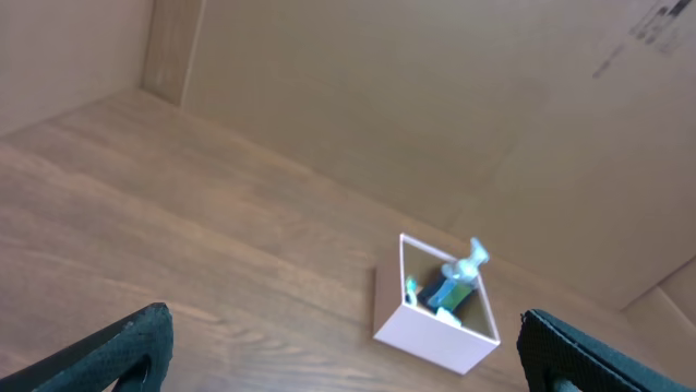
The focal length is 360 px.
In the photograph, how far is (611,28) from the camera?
734mm

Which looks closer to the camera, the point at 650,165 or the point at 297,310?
the point at 297,310

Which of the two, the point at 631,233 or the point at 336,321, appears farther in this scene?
the point at 631,233

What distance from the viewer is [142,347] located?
0.267 feet

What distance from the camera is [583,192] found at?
93.7 centimetres

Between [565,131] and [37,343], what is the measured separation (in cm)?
104.4

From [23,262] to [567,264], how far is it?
1252mm

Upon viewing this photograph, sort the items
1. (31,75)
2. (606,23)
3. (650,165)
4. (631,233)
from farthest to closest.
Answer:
(631,233), (650,165), (606,23), (31,75)

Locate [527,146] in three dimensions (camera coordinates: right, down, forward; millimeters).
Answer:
(451, -124, 885)

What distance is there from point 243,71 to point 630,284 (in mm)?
1284

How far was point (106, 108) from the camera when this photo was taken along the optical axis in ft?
2.518

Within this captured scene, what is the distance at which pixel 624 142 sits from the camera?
85.8 cm

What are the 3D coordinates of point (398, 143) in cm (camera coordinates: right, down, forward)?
(13.0, -13.4, 90.9)

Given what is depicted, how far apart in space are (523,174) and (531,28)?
1.163 feet

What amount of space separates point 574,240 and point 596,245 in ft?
0.223

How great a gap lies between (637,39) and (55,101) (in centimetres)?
117.5

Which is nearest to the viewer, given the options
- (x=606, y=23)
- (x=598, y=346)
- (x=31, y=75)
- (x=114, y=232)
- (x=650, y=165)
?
(x=598, y=346)

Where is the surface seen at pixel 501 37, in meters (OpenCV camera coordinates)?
(0.331, -0.342, 0.760)

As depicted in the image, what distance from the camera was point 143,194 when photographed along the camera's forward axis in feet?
2.053

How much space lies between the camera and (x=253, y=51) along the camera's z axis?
81.8 cm

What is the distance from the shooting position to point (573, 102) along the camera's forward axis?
2.687ft

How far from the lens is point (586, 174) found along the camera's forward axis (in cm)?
90.9

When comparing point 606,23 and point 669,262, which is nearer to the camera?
point 606,23
